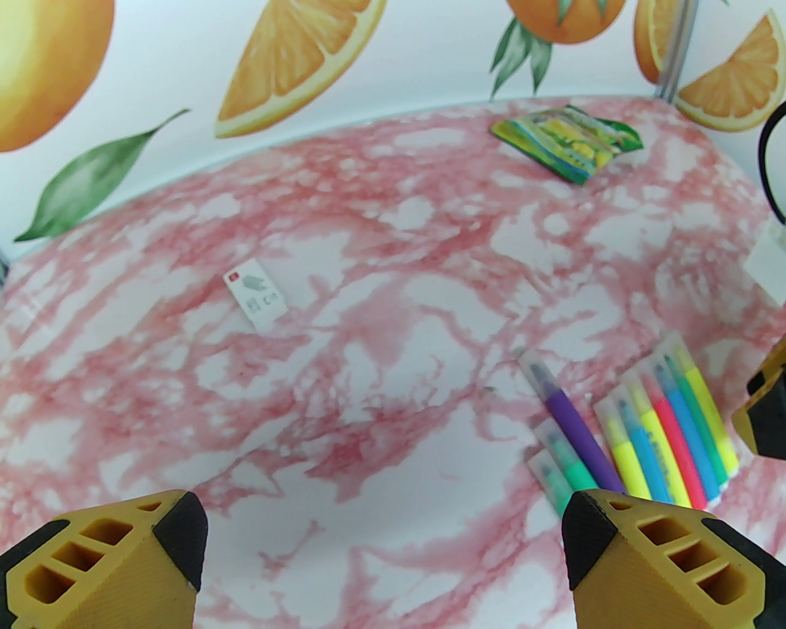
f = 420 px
Input: will need to grip the small white card at (255, 291), how wide is it
In cm, please. Round it.
Output: About 3 cm
